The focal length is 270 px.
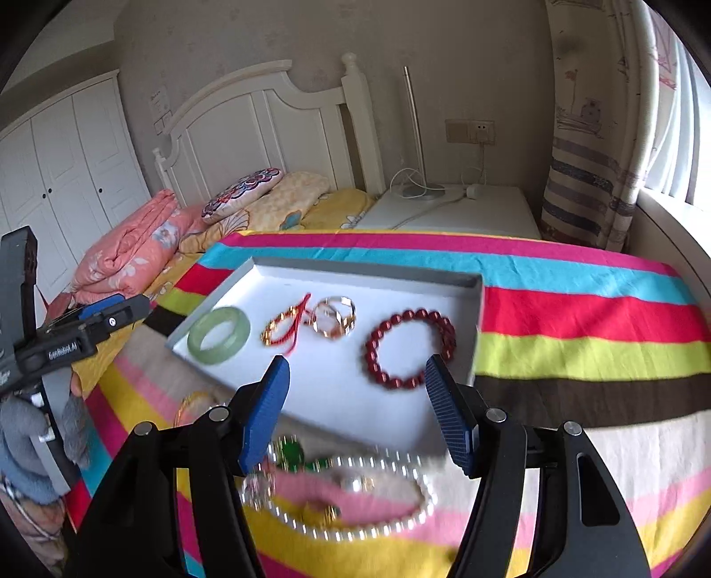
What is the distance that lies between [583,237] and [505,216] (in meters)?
0.238

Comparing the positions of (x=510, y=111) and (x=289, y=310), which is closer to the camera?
(x=289, y=310)

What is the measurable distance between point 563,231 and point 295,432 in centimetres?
73.9

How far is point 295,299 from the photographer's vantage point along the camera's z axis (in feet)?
1.005

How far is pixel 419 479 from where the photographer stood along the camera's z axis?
0.460ft

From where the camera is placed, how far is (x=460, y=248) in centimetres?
32.7

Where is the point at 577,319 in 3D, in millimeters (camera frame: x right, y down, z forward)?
(211, 24, 200)

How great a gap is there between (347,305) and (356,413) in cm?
12.2

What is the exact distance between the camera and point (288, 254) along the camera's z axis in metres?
0.408

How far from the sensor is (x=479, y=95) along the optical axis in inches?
26.91

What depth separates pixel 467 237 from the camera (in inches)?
13.47

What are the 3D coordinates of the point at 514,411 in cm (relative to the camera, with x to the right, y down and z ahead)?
(11.1, 8.3, 15.8)

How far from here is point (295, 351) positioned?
24.4cm

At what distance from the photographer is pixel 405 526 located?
0.117 metres

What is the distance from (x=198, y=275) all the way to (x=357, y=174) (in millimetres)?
812

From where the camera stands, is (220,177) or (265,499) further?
(220,177)

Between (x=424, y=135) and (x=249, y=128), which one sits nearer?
(x=424, y=135)
